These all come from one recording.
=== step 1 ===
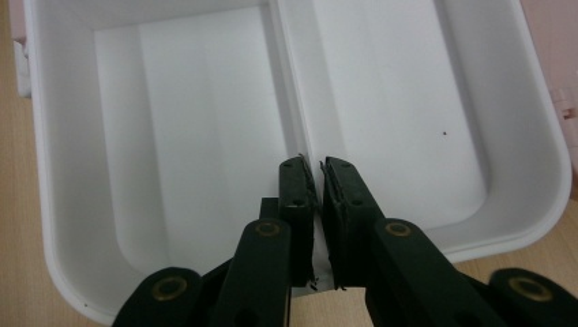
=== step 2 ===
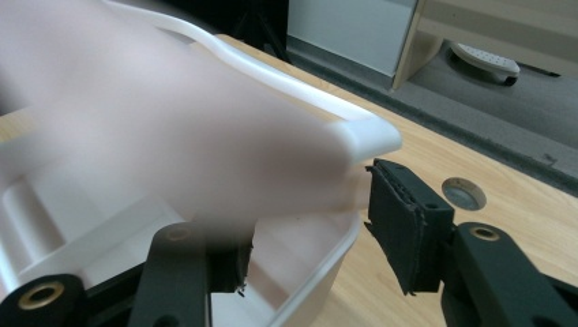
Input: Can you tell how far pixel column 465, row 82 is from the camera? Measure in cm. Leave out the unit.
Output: 161.4
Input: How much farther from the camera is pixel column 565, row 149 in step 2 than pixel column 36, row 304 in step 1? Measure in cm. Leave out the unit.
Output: 105.6
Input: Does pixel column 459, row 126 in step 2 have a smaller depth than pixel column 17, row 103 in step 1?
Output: No
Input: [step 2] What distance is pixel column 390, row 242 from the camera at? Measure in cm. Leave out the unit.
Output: 8.7
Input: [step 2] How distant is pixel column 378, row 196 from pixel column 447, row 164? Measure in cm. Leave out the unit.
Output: 33.4
